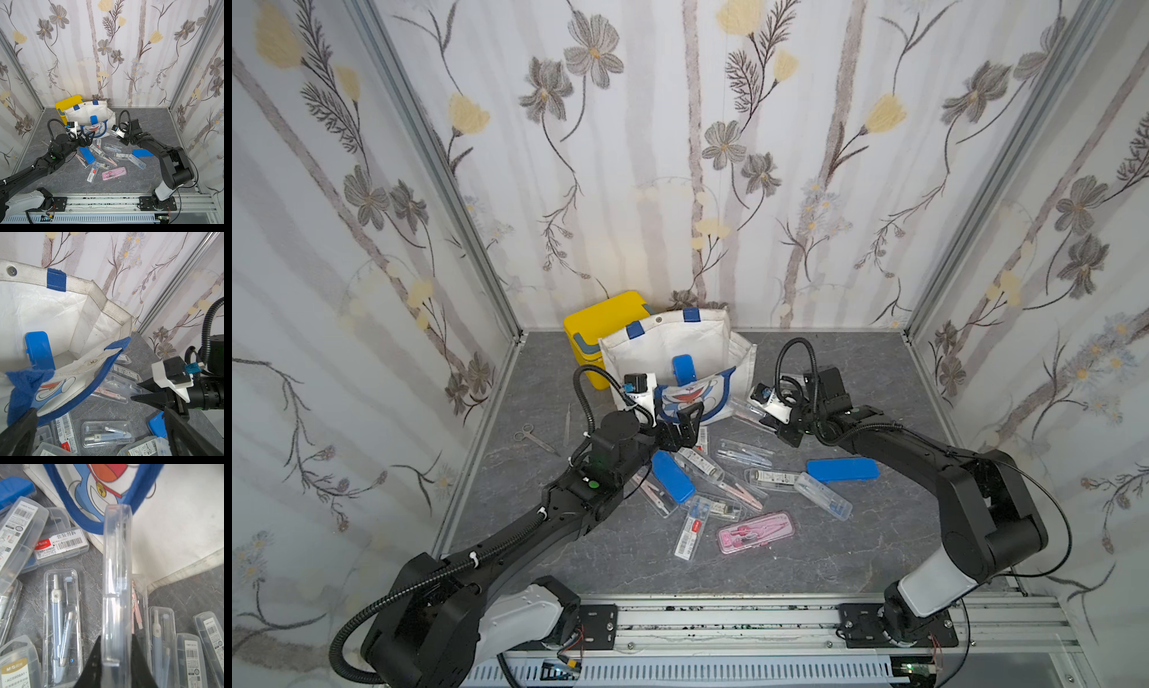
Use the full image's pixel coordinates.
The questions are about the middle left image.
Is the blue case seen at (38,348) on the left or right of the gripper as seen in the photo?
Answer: Left.
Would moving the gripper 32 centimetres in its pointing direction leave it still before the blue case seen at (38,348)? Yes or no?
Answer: No.
